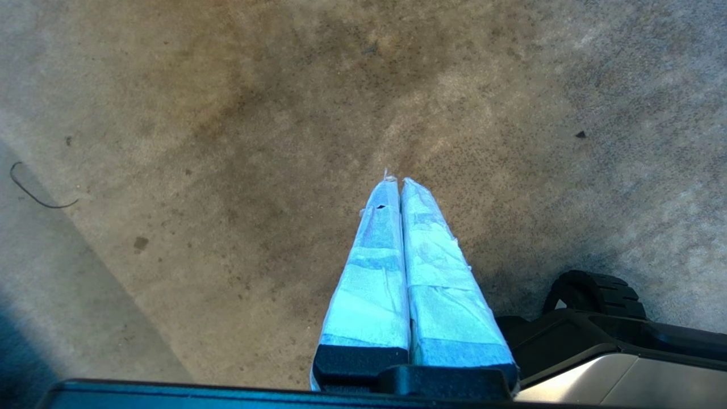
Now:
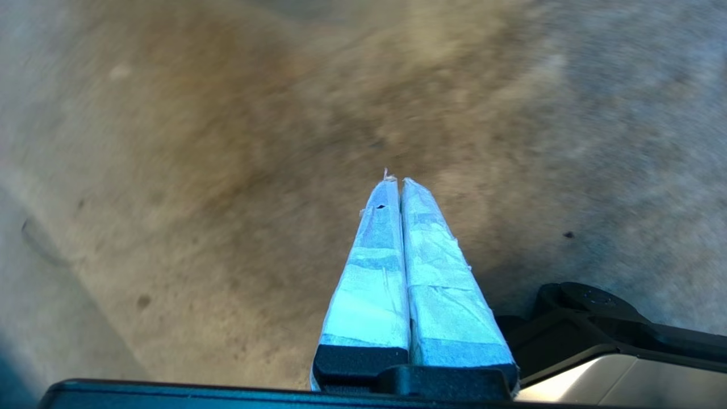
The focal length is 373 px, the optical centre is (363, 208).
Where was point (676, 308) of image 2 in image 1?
[703, 209]
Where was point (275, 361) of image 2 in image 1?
[281, 299]
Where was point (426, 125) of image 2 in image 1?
[420, 25]
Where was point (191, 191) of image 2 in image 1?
[180, 118]
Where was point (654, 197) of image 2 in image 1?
[669, 86]
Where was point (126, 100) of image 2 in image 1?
[106, 23]
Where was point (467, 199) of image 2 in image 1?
[469, 103]
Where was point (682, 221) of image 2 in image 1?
[702, 111]
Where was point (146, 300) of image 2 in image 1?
[143, 241]
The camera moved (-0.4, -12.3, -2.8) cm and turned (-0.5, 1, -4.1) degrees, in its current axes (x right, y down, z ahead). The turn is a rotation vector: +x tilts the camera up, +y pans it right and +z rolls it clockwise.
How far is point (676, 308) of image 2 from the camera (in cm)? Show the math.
Match in image 1: (703, 209)
Lens distortion: small
With the camera's turn undone = (703, 209) rotated by (0.5, -1, 4.1) degrees = (690, 229)
Parallax in y = 229 - 308 = -79 px
Pixels from centre = 229 - 208 = 21 px
Depth = (focal length * move down - pixels from centre * move ahead) / parallax = (373 * (-12.3) - 21 * (-2.8)) / (-79) = (-4587.9 - (-58.8)) / (-79) = -4529.1 / (-79) = 57.3 cm
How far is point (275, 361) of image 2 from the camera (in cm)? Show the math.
Match in image 1: (281, 299)
Lens distortion: small
With the camera's turn undone = (281, 299) rotated by (0.5, -1, 4.1) degrees = (268, 290)
Parallax in y = 290 - 361 = -71 px
Pixels from centre = 290 - 208 = 82 px
Depth = (focal length * move down - pixels from centre * move ahead) / parallax = (373 * (-12.3) - 82 * (-2.8)) / (-71) = (-4587.9 - (-229.6)) / (-71) = -4358.3 / (-71) = 61.4 cm
